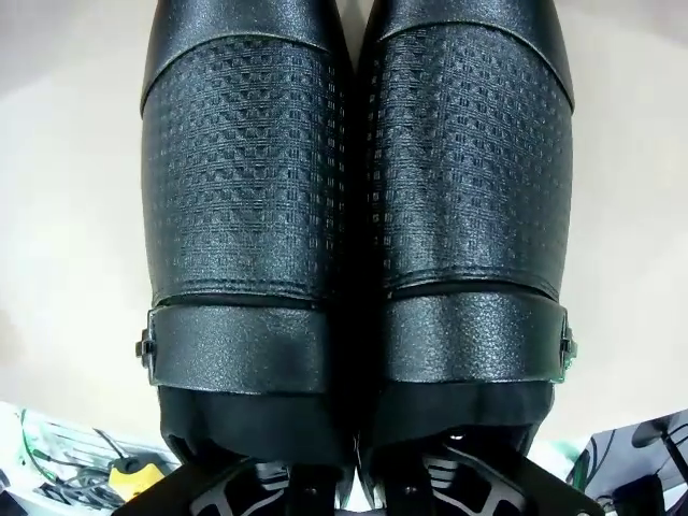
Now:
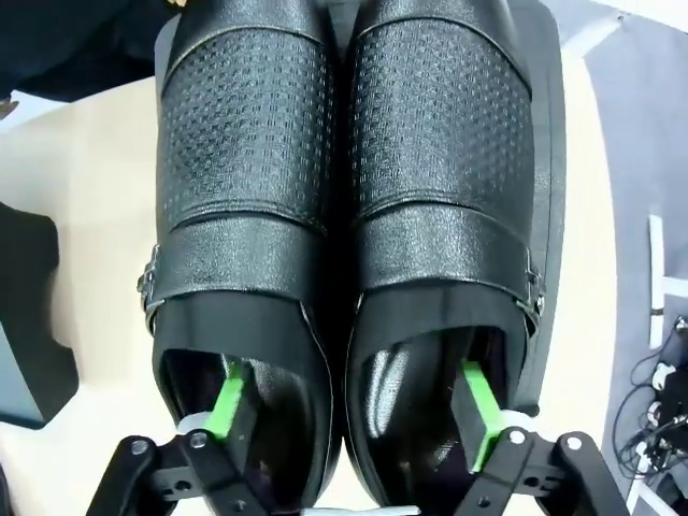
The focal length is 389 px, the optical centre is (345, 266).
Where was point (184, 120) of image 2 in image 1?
moved
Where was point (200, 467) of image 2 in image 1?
on the gripper
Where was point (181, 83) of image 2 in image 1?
moved
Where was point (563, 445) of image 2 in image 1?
on the gripper
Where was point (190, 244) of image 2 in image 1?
moved
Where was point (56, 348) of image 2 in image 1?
out of view
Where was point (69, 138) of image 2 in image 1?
out of view
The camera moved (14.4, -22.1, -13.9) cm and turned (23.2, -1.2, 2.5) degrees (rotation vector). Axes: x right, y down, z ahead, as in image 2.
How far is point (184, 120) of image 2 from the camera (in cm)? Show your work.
Match in image 1: it moved, so can't triangulate
Estimated depth: about 10.4 cm
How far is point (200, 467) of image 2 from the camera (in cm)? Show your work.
Match in image 1: it moves with the camera, so can't triangulate
Estimated depth: about 8.2 cm
